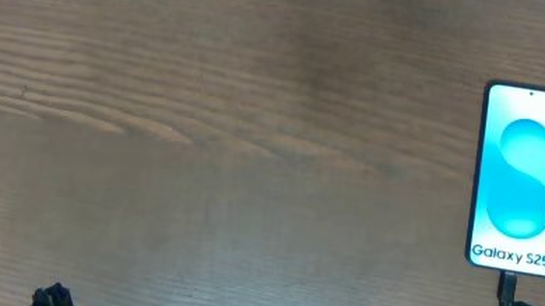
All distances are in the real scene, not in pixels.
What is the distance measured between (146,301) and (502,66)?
368 mm

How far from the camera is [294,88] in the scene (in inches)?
15.74

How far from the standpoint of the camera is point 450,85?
394 millimetres

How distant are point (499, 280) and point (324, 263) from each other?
0.479 feet

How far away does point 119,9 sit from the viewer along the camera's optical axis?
41.9cm

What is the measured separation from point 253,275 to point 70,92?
22.7 centimetres

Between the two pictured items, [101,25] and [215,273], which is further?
[101,25]

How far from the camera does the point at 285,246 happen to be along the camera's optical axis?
0.379m

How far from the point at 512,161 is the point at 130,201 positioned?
324mm

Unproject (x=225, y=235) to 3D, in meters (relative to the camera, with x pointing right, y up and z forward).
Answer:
(-0.039, -0.070, 0.383)

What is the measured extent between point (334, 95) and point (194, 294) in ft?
0.677

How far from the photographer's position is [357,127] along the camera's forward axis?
1.286 feet

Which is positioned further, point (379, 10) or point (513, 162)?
point (379, 10)

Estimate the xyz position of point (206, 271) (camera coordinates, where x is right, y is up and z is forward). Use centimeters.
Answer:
(-5.5, -9.9, 37.9)

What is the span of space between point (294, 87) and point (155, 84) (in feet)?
0.399

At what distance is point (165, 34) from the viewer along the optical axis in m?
0.413

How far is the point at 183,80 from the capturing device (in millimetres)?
405

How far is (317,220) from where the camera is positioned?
0.381 metres

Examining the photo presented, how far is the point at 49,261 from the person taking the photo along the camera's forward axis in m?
0.385

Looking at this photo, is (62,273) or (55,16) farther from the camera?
(55,16)

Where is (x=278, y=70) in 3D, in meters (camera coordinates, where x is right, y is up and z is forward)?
(0.006, 0.072, 0.403)
